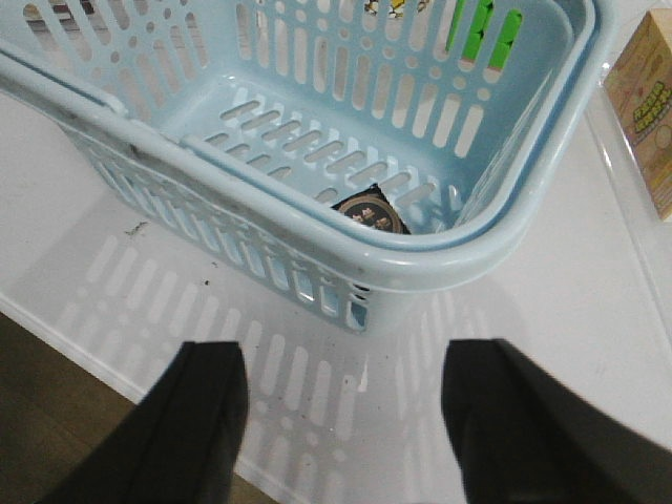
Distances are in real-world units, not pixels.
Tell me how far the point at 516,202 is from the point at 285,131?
11.16 inches

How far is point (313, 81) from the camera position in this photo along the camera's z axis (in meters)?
0.445

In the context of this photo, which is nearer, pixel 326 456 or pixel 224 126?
pixel 326 456

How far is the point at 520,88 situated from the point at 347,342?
8.14 inches

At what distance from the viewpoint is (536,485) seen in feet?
0.241

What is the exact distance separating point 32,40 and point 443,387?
0.313m

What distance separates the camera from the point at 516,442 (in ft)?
0.270

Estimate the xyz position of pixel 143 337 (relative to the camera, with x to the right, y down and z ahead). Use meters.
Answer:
(-0.133, 0.069, 0.367)

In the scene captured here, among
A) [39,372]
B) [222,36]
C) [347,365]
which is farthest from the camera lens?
[39,372]

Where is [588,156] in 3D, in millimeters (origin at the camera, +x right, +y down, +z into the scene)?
(226, -73, 460)

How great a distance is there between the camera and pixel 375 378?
35.8 centimetres

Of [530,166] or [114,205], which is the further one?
[114,205]

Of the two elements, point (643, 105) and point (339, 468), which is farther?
point (643, 105)

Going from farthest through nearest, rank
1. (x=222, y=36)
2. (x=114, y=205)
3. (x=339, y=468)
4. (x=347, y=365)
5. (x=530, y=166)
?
1. (x=222, y=36)
2. (x=114, y=205)
3. (x=347, y=365)
4. (x=339, y=468)
5. (x=530, y=166)

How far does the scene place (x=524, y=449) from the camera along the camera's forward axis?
0.081m

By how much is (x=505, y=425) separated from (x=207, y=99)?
0.436 metres

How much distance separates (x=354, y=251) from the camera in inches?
7.63

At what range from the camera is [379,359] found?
0.364m

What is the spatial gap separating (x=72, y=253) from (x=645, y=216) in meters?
0.457

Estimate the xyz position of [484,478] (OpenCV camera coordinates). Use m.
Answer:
(0.025, 0.038, 0.084)

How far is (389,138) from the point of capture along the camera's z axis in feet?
1.455

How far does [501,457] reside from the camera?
79 mm

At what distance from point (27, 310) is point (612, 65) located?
0.554 metres
